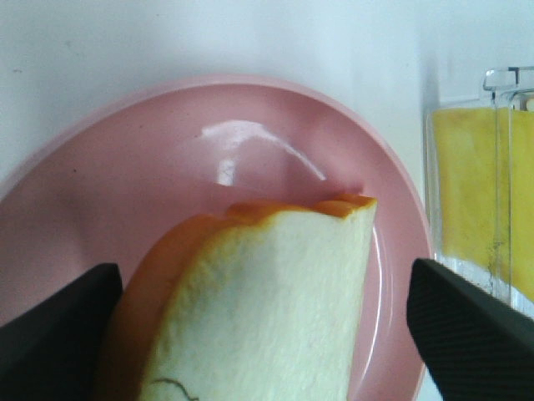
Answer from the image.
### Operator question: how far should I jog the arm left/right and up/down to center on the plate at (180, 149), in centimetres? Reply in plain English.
3.2 centimeters left and 2.8 centimeters up in the end effector's frame.

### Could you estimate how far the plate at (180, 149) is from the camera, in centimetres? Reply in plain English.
Approximately 15.7 centimeters.

